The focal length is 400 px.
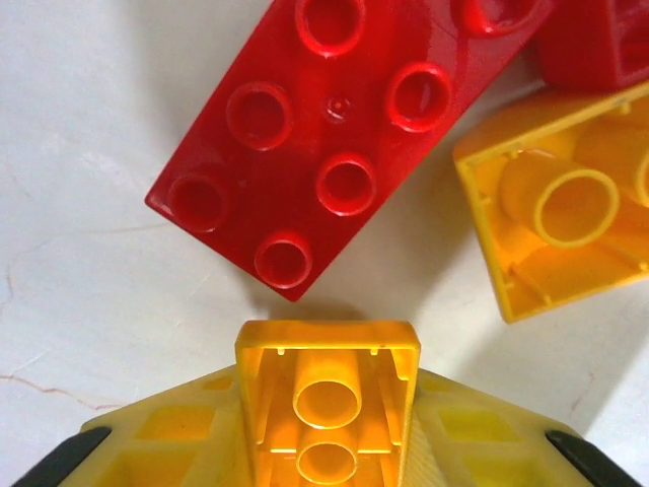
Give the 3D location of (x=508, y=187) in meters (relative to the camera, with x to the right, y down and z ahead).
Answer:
(0.031, -0.009, 0.065)

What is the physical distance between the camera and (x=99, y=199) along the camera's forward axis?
0.08 m

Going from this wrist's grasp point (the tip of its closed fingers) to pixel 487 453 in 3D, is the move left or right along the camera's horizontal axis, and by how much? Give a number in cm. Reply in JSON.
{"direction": "right", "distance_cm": 2.3}

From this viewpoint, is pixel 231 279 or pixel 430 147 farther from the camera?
pixel 231 279

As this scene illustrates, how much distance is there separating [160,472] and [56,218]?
2.28 inches

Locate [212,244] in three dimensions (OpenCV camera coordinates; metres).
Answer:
(-0.018, 0.000, 0.065)

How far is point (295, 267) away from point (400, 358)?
0.087ft

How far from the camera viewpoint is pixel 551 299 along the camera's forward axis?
0.07 metres

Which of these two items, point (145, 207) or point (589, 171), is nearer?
point (589, 171)

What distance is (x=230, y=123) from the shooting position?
0.06 m

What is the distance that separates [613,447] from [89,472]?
133 mm

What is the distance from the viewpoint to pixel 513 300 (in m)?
0.07

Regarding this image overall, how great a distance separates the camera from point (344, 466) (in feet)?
0.26

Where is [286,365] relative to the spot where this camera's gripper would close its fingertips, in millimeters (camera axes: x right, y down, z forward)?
(-9, -8, -11)

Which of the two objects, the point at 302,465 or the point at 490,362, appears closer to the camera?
the point at 302,465

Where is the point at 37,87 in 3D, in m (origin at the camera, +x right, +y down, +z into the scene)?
(-0.054, -0.030, 0.075)

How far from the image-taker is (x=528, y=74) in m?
0.07

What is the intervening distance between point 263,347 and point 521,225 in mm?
49

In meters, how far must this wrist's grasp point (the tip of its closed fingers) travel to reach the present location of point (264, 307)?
0.02

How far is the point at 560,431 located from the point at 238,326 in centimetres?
6.8

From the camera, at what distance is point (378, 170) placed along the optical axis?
0.06 m

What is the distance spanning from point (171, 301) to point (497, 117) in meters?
0.08

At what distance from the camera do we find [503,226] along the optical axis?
2.68 inches

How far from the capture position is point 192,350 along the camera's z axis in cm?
9.9
